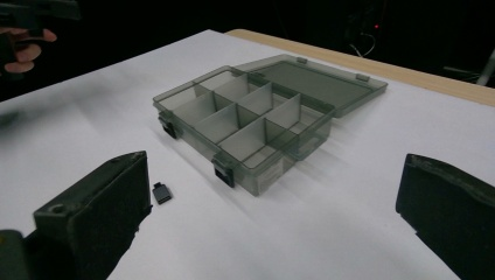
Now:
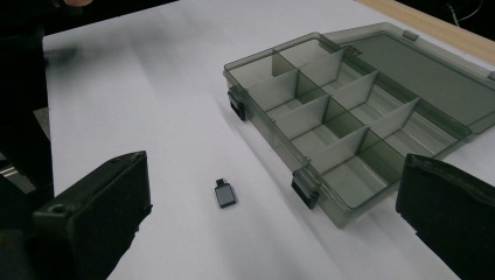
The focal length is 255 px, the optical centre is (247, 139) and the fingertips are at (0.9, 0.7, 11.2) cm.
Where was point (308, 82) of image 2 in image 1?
[223, 99]
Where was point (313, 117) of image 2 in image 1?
[229, 123]
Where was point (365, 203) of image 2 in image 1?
[261, 163]
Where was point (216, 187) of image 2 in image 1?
[153, 189]
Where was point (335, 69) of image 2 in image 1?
[245, 89]
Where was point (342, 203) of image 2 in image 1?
[245, 168]
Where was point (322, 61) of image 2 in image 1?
[232, 83]
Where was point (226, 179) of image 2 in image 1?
[162, 182]
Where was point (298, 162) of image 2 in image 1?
[214, 151]
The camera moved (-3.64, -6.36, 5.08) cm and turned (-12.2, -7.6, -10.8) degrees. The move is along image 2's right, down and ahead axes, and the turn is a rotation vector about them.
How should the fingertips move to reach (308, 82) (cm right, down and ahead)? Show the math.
In image 1: (223, 99)
Lens distortion: small
Corrected for the turn = (223, 99) rotated by (12.2, 7.6, 10.8) degrees = (270, 40)
Parallax in y = 40 - 82 = -42 px
Pixels from centre = 40 - 139 = -99 px
Depth = (focal length * move down - pixels from centre * move ahead) / parallax = (255 * (-6.36) - (-99) * 5.08) / (-42) = (-1621.8 - (-502.92)) / (-42) = -1118.88 / (-42) = 26.6 cm
Right of the camera ≈ 6.5 cm
Down from the camera ≈ -6.1 cm
Offset = (right, down, depth) - fingertips = (6.5, -6.1, 26.6) - (0.9, 0.7, 11.2) = (5.6, -6.8, 15.4) cm
Between the fingers? no
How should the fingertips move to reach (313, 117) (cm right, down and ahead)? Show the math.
In image 1: (229, 123)
Lens distortion: small
Corrected for the turn = (229, 123) rotated by (12.2, 7.6, 10.8) degrees = (271, 67)
Parallax in y = 67 - 117 = -50 px
Pixels from centre = 67 - 139 = -72 px
Depth = (focal length * move down - pixels from centre * move ahead) / parallax = (255 * (-6.36) - (-72) * 5.08) / (-50) = (-1621.8 - (-365.76)) / (-50) = -1256.04 / (-50) = 25.1 cm
Right of the camera = (x - centre x) * depth / focal length = (313 - 247) * 25.1 / 255 = 6.5 cm
Down from the camera = (y - centre y) * depth / focal length = (117 - 139) * 25.1 / 255 = -2.2 cm
Offset = (right, down, depth) - fingertips = (6.5, -2.2, 25.1) - (0.9, 0.7, 11.2) = (5.6, -2.9, 13.9) cm
Between the fingers? no
